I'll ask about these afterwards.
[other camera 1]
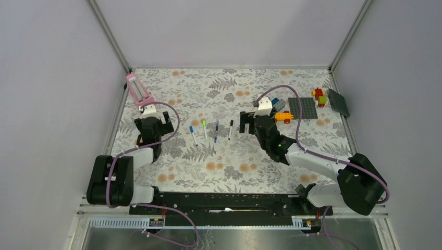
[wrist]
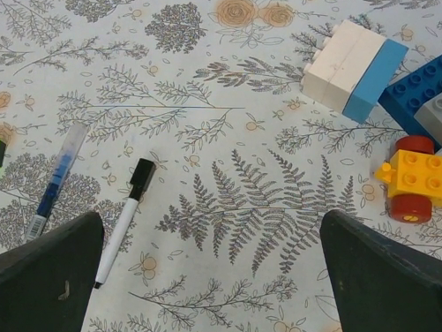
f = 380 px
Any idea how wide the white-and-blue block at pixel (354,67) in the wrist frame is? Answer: 2.3 in
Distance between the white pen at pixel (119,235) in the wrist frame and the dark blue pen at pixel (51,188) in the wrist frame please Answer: 2.8 in
